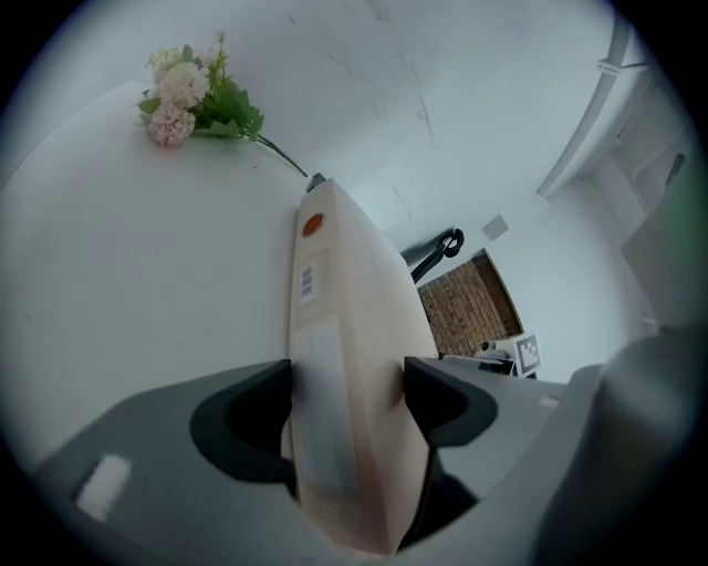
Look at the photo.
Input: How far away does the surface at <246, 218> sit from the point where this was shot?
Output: 13.8 cm
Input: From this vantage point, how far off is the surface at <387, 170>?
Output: 39.7 cm
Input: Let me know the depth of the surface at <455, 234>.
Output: 98.7 cm
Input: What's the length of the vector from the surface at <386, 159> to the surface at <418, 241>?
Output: 71.7 cm
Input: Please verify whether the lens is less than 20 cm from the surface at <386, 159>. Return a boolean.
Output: false
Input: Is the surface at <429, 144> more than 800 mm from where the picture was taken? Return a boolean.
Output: false
